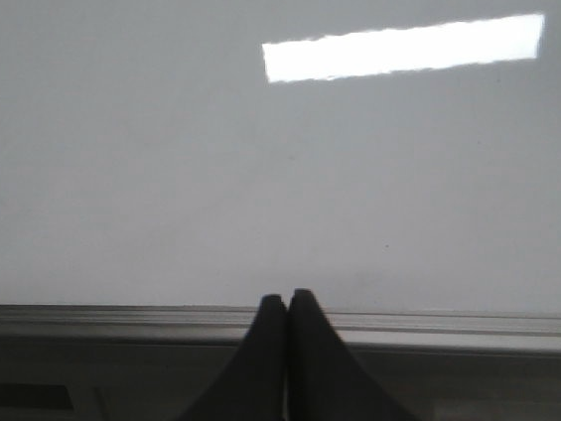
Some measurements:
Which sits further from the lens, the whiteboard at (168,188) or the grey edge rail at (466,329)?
the whiteboard
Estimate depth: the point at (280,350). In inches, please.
3.5 inches
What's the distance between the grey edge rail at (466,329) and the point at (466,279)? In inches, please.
1.0 inches
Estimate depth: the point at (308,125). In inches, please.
11.1 inches
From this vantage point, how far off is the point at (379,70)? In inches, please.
11.0 inches
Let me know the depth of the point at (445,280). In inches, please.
10.1 inches
